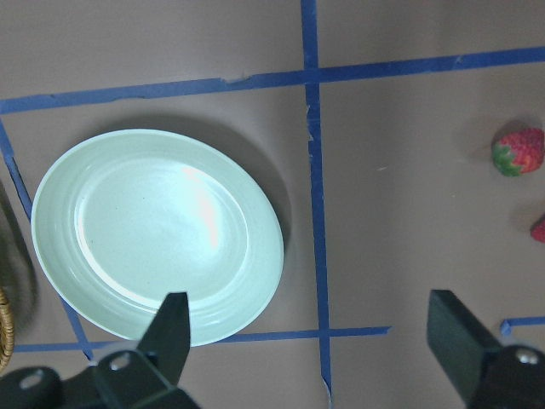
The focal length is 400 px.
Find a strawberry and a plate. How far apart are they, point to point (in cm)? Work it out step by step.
Strawberry: at (517, 153), depth ≈ 27.2 cm
Plate: at (145, 213), depth ≈ 31.9 cm
Offset across the image ≈ 27.4 cm
Depth offset = 31.9 − 27.2 = 4.7 cm
Total distance = √(offset across the image² + depth offset²) = √(27.4² + 4.7²) = 27.8 cm
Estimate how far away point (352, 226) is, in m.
0.33
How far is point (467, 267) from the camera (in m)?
0.34
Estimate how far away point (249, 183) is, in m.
0.29
